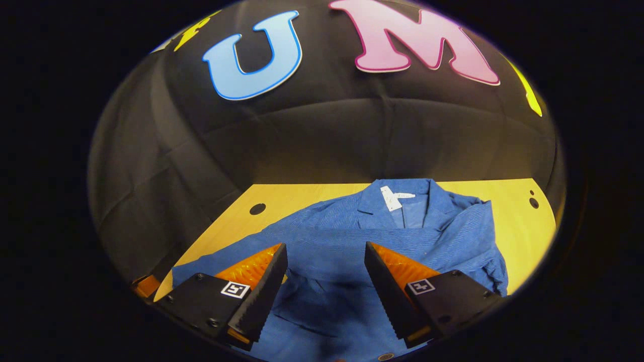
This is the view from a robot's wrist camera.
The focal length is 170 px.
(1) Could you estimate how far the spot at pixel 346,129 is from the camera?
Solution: The depth is 0.370 m.
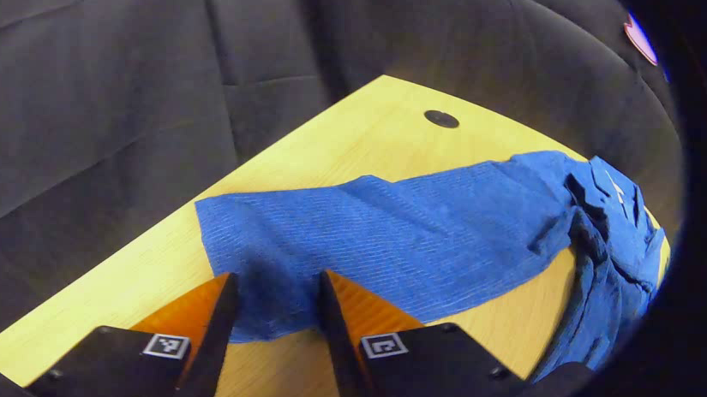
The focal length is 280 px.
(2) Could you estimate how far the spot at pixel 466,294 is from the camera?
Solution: The depth is 0.166 m.
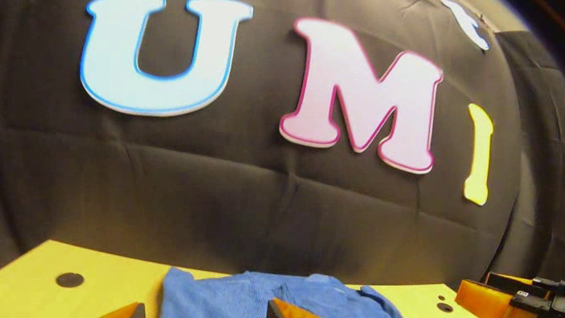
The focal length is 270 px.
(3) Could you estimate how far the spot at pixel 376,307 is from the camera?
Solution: The depth is 0.427 m.
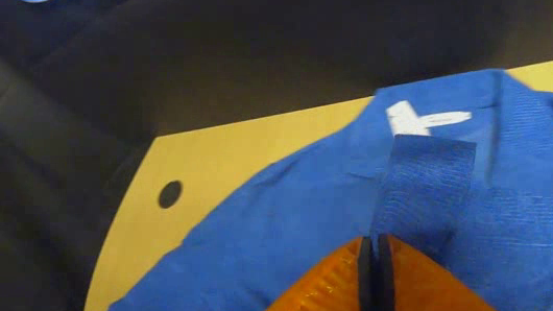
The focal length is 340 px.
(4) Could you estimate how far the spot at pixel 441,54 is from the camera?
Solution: The depth is 0.330 m.
